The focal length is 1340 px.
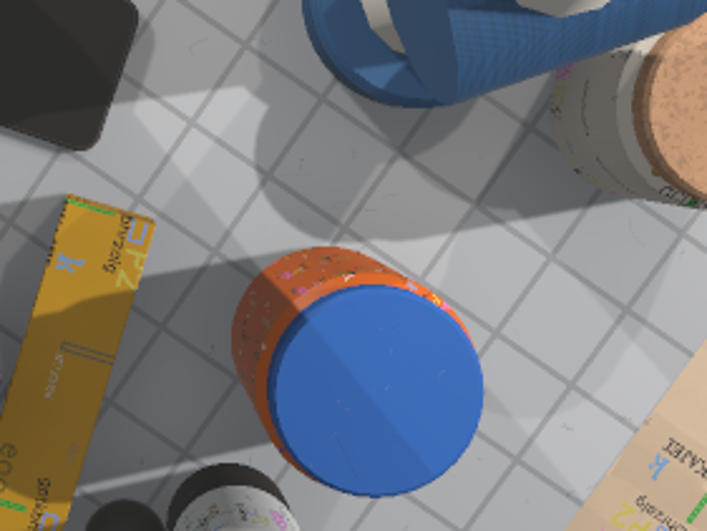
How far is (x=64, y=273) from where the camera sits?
23.36 inches

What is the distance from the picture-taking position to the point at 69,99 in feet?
2.014

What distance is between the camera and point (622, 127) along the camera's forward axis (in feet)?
1.894

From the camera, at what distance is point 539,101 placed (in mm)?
663

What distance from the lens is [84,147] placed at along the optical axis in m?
0.618

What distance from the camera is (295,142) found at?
0.644 metres

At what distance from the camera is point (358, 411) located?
0.531 meters
